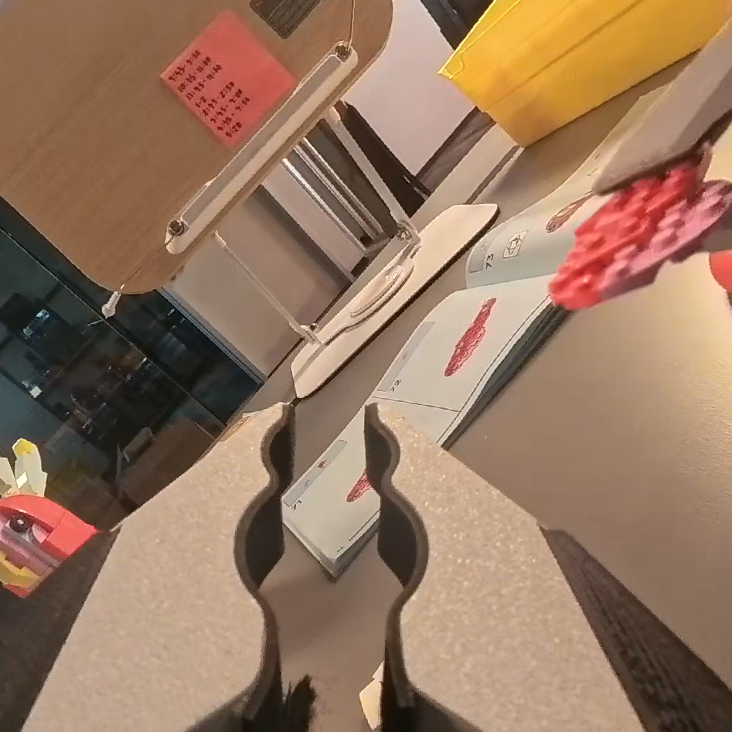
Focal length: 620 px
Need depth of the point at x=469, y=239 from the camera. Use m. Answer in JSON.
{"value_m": 0.523}
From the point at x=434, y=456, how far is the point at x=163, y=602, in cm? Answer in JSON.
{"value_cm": 5.5}
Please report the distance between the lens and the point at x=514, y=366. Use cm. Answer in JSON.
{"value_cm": 30.7}
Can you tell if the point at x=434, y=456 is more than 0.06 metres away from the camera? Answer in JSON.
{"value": true}
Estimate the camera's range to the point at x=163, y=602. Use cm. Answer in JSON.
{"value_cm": 7.7}
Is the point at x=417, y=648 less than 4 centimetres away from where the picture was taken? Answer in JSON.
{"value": false}
